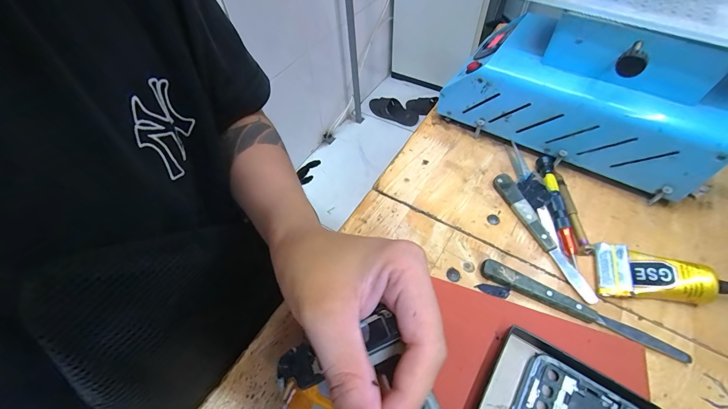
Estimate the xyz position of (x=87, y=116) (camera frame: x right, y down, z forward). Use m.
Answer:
(-0.153, -0.049, 0.175)

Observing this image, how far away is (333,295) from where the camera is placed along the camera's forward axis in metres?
0.159

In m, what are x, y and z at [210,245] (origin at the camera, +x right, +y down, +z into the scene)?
(-0.130, 0.035, 0.268)

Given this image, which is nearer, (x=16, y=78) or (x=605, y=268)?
(x=16, y=78)

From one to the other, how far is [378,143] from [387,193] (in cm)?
124.4

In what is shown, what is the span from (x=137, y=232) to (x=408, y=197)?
22.5 cm

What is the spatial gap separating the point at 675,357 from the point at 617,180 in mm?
156

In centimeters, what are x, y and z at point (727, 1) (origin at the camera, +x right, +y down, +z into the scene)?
(26.7, -14.9, 23.3)

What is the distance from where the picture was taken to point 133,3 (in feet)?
0.643

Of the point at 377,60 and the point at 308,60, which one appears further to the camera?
the point at 377,60

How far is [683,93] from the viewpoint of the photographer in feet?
0.824

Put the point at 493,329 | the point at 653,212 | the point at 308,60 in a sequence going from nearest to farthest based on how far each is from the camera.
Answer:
the point at 493,329, the point at 653,212, the point at 308,60

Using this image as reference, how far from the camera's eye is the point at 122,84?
0.199 metres

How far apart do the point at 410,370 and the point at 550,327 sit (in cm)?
15.3

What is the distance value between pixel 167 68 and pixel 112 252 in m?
0.135

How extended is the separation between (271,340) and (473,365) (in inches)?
5.95

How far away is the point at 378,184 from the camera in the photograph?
329 millimetres

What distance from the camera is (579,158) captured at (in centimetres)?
30.9

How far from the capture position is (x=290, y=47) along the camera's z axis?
4.274 ft

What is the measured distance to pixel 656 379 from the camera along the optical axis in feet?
0.717

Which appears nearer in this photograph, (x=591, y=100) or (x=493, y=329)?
(x=493, y=329)

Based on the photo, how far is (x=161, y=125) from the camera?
0.231 m

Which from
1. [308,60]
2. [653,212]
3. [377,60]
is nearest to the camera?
[653,212]
